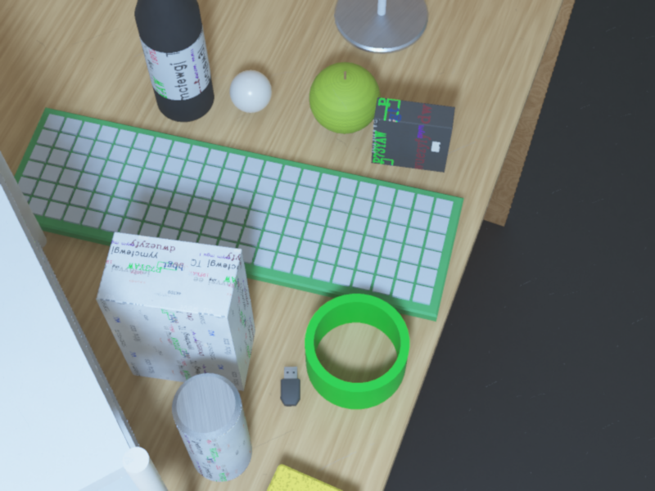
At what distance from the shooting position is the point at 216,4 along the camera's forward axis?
3.760ft

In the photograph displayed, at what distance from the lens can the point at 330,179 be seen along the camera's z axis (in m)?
1.026

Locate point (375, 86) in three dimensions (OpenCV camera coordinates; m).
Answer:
(0.047, -0.157, 1.033)

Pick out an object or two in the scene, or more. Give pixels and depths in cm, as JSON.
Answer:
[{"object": "keyboard", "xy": [243, 209], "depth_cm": 101.1}, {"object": "ball", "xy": [250, 91], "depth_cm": 104.7}]

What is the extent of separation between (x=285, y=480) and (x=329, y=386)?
8.8 cm

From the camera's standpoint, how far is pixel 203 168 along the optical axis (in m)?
1.036

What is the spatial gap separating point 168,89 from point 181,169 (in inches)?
3.12

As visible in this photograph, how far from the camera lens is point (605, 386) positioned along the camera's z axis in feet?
5.302

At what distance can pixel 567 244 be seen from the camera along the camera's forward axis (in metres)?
1.728

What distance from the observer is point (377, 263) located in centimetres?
98.7

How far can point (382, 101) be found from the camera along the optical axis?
990mm

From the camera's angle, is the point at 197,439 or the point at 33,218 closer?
the point at 197,439

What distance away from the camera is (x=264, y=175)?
1029 mm

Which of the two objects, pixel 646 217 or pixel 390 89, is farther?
pixel 646 217

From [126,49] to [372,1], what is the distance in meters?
0.270

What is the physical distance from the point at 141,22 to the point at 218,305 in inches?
12.01

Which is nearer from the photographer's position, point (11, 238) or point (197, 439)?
point (11, 238)

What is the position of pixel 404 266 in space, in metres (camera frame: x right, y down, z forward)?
(0.072, 0.020, 0.983)
